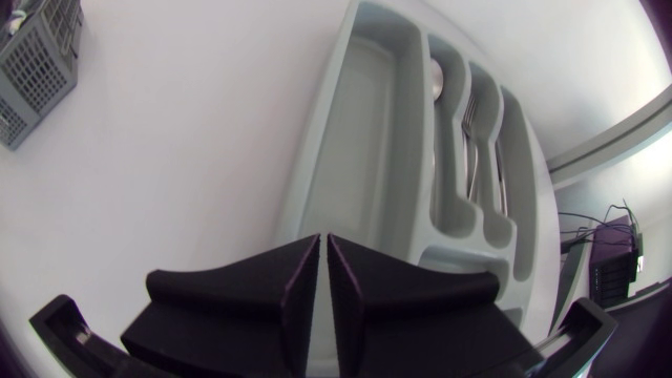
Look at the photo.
The real-world distance between pixel (x=164, y=273) and pixel (x=269, y=266) is approximately 30 millimeters.
Relative to the camera, pixel (x=243, y=226) sits at a depth of 158 millimeters.
Pixel (x=269, y=266) appears at a camera distance of 63 millimeters.
The estimated depth of pixel (x=162, y=149) from the camera is 156 millimeters.
Out of pixel (x=428, y=33) and pixel (x=264, y=236), closest to the camera is pixel (x=264, y=236).
Going straight from pixel (x=428, y=33) to pixel (x=243, y=226) covers 271 millimeters.
The image puts pixel (x=164, y=273) at a depth of 42 millimeters.
In this image, the depth of pixel (x=406, y=84) is roughly 220 millimeters.
